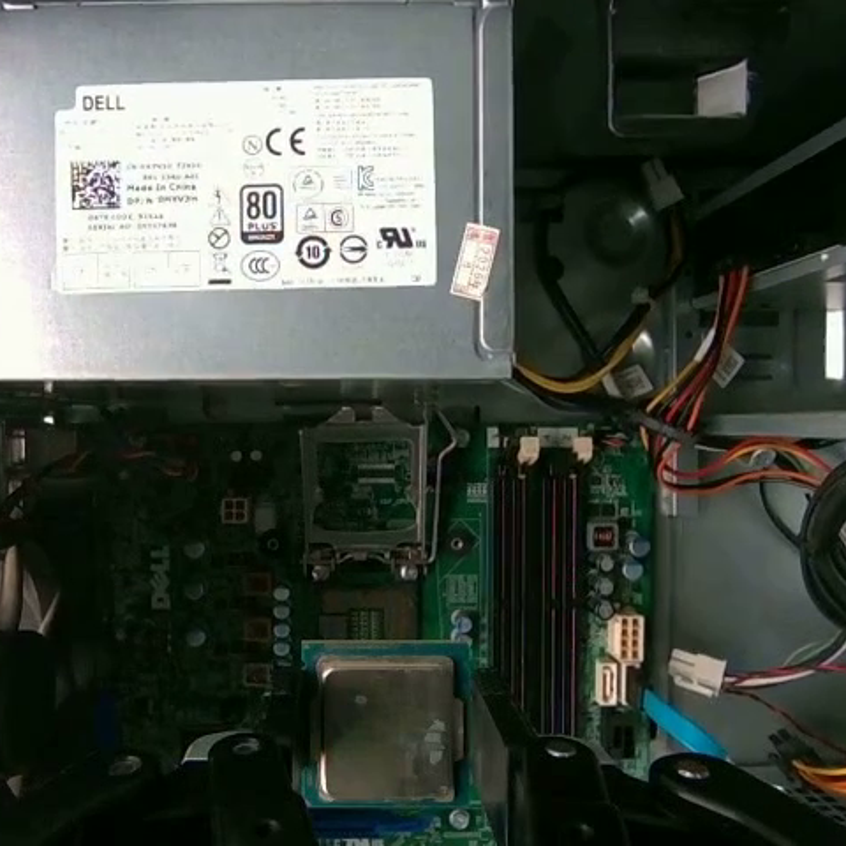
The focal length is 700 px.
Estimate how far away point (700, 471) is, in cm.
26.8
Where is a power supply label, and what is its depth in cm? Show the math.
Position in the image: (196, 185)
Edges: (57, 188), (434, 183)
Apparent size = sqrt((434 - 57)^2 + (188 - 183)^2) = 377 px
Real size: about 7.7 cm
Depth = focal length * real size / apparent size = 700 * 7.7 / 377 = 14.3 cm
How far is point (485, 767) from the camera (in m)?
0.129
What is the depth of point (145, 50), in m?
0.141
